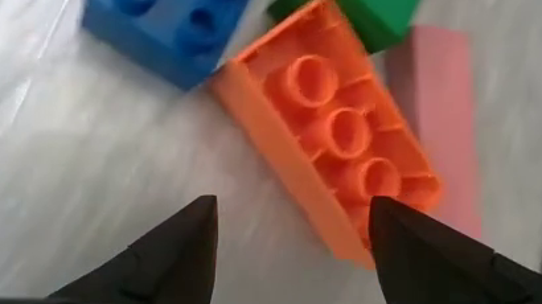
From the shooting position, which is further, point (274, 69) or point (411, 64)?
point (411, 64)

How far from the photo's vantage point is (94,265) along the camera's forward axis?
102 mm

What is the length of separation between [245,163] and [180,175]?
0.76 inches

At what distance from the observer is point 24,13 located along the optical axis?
9.7cm

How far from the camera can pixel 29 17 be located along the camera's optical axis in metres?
0.097

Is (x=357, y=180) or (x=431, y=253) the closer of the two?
(x=431, y=253)

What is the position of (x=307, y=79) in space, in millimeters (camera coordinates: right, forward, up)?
(9, 109, 18)

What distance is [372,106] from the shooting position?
115 millimetres

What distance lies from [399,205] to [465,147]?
5.8 centimetres

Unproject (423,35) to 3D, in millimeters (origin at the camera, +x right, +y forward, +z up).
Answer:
(48, 138, 37)

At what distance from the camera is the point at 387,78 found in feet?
0.477

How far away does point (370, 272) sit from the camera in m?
0.141

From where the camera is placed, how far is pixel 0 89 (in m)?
0.094

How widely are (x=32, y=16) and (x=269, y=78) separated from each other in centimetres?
5.9

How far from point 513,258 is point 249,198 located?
0.382 feet

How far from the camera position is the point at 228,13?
0.329ft

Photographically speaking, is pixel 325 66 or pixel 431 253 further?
pixel 325 66
